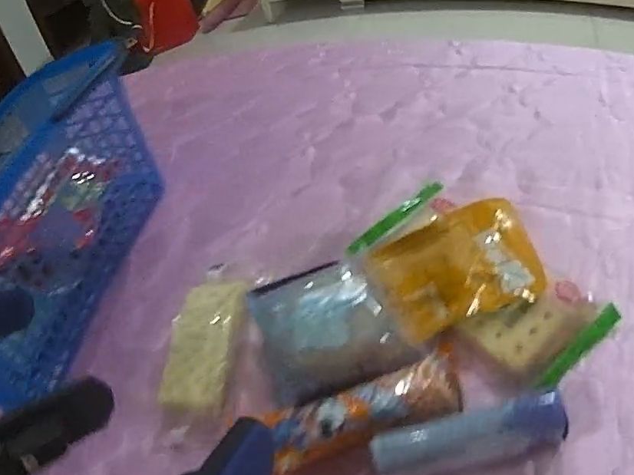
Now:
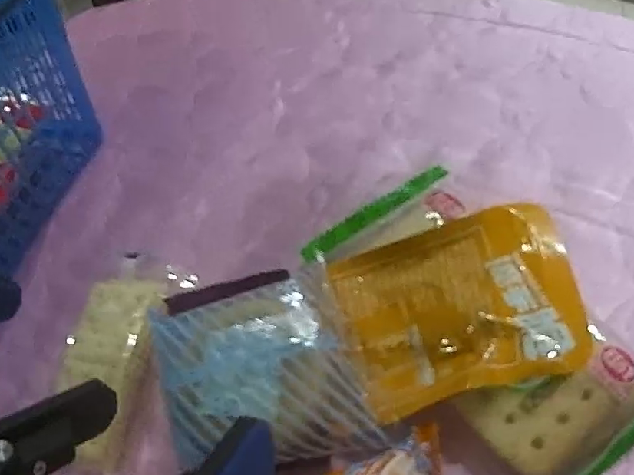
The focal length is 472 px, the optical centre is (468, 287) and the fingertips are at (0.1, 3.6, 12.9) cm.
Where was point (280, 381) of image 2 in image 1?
[346, 324]
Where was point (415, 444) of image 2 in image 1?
[438, 354]
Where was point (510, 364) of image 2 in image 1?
[493, 298]
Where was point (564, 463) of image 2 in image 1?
[537, 359]
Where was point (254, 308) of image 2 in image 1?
[323, 283]
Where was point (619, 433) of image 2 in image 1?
[574, 338]
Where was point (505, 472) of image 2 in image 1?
[499, 369]
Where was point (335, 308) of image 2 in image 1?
[378, 279]
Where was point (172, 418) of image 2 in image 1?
[270, 362]
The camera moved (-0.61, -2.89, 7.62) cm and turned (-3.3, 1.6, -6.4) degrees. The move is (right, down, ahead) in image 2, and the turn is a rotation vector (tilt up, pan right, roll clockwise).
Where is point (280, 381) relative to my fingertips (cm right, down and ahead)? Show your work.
Match in image 1: (346, 324)
Lens distortion: large, but it mostly cancels out here
Without the rotation = (346, 324) rotated by (3.3, -1.6, 6.4) degrees = (330, 282)
Parallax in y = 282 − 381 = -99 px
Pixels from centre = 282 − 287 = -5 px
Depth = (focal length × move down − pixels from centre × move ahead) ÷ parallax = (472 × (-2.89) − (-5) × 7.62) ÷ (-99) = (-1364.08 − (-38.1)) ÷ (-99) = -1325.98 ÷ (-99) = 13.4 cm
Right of the camera ≈ -5.7 cm
Down from the camera ≈ 2.8 cm
Offset = (right, down, depth) − fingertips = (-5.7, 2.8, 13.4) − (0.1, 3.6, 12.9) = (-5.8, -0.8, 0.5) cm
Between the fingers? no
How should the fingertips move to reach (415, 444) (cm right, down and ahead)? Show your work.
Match in image 1: (438, 354)
Lens distortion: small
Without the rotation = (438, 354) rotated by (3.3, -1.6, 6.4) degrees = (419, 322)
Parallax in y = 322 − 444 = -122 px
Pixels from centre = 322 − 287 = 35 px
Depth = (focal length × move down − pixels from centre × move ahead) ÷ parallax = (472 × (-2.89) − 35 × 7.62) ÷ (-122) = (-1364.08 − 266.7) ÷ (-122) = -1630.78 ÷ (-122) = 13.4 cm
Right of the camera ≈ -1.6 cm
Down from the camera ≈ 4.7 cm
Offset = (right, down, depth) − fingertips = (-1.6, 4.7, 13.4) − (0.1, 3.6, 12.9) = (-1.7, 1.1, 0.5) cm
Between the fingers? maybe
